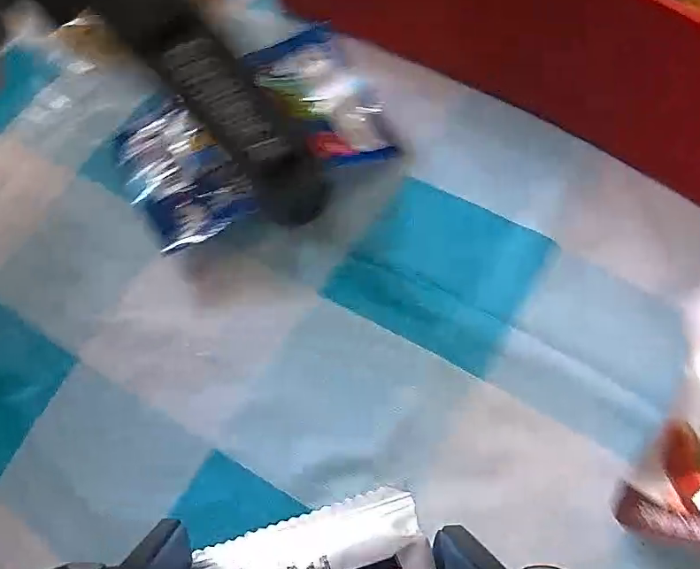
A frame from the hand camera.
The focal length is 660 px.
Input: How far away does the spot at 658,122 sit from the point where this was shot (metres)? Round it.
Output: Roughly 0.20 m.
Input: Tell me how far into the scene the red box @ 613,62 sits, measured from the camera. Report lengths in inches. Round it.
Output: Roughly 8 in.
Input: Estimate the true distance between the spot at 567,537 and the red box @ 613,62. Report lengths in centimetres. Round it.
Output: Roughly 15 cm.
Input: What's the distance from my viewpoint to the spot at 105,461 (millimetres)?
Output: Roughly 180 mm.
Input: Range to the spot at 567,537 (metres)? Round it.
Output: Roughly 0.16 m.
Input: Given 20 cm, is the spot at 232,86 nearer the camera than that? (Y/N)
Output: Y.
